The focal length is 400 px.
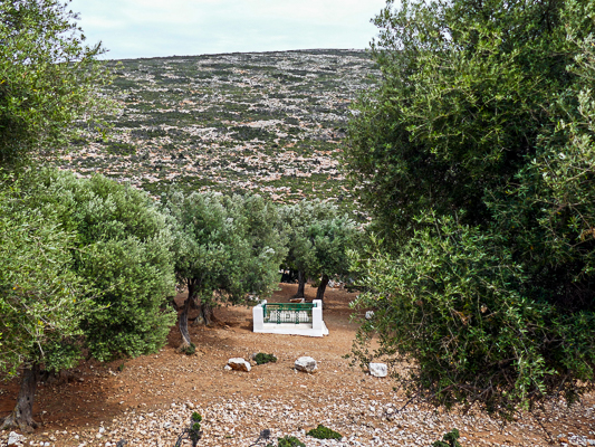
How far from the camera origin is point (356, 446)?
394 inches

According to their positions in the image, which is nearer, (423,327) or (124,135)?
(423,327)

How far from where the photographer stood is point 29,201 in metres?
8.08

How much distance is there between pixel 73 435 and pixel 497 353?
10.5 meters

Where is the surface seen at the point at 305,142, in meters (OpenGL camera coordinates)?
(1.12, 13.03, -64.57)

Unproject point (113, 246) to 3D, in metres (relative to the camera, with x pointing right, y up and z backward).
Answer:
(-5.16, -0.64, -10.82)

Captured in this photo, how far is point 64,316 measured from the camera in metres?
6.08

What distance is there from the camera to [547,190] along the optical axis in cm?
543

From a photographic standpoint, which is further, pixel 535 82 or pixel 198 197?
pixel 198 197

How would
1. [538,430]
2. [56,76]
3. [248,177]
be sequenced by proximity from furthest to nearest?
[248,177]
[538,430]
[56,76]

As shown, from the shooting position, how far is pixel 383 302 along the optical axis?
23.1 ft

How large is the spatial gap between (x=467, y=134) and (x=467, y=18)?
2.83 meters

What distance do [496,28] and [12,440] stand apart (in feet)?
45.2

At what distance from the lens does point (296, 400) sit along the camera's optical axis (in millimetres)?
13352

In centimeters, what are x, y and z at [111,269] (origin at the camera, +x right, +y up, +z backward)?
(-504, -125, -1044)

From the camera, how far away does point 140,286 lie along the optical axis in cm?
1113

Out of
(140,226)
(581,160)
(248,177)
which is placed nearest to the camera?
(581,160)

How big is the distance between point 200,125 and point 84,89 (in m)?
61.2

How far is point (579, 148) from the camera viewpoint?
16.7ft

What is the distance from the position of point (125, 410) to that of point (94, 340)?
8.88ft

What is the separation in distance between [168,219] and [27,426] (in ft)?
34.1

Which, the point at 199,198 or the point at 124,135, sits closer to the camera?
the point at 199,198

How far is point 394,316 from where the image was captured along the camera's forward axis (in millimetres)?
6648
